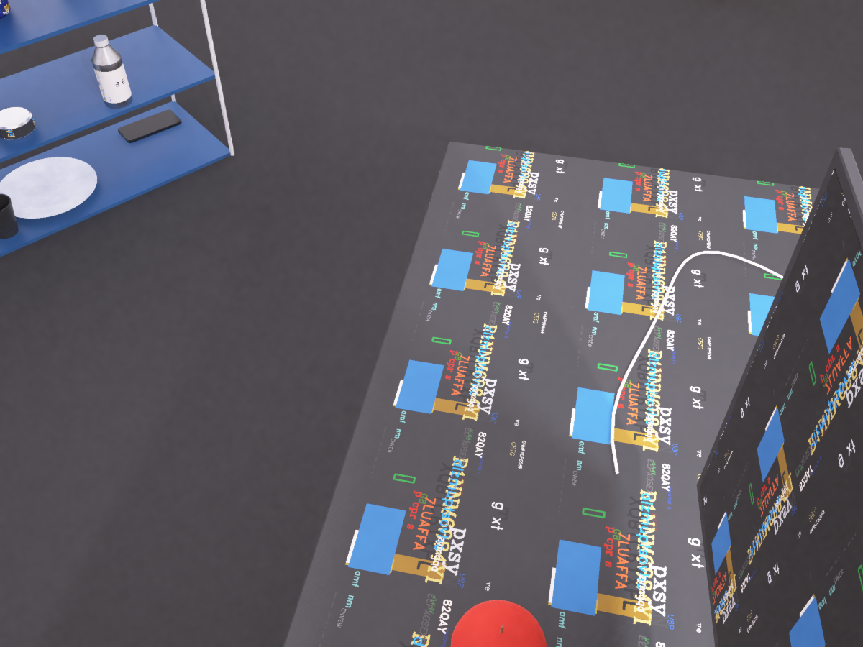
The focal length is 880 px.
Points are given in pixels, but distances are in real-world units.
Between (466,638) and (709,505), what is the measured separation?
8.92 inches

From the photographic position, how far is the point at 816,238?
1.743ft

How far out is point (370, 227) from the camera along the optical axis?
6.958 ft

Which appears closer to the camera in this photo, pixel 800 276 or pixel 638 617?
pixel 800 276

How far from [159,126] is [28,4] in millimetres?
516

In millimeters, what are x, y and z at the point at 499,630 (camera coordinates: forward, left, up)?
(695, -54, -242)

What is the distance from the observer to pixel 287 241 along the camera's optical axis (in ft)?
6.843

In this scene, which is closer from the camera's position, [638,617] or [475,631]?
[475,631]

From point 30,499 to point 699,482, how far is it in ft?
4.229

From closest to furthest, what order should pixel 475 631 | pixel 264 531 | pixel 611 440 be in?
pixel 475 631 < pixel 611 440 < pixel 264 531

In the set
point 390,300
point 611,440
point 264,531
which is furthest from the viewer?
point 390,300

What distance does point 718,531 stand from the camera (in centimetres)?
69.1

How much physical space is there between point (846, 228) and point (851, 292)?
0.039m

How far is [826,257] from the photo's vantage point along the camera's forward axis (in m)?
0.513

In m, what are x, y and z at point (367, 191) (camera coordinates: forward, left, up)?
(2.214, 0.162, 0.332)

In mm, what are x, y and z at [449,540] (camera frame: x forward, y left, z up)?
(829, -17, -204)

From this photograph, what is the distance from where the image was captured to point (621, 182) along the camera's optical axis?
1198 mm

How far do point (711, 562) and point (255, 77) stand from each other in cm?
220.5

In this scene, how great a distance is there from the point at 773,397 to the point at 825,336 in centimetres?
9.3

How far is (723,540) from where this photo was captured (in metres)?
0.677

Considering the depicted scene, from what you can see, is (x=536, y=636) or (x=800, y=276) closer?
(x=800, y=276)

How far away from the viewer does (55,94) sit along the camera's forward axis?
2.076 meters

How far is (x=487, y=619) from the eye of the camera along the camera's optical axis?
703mm
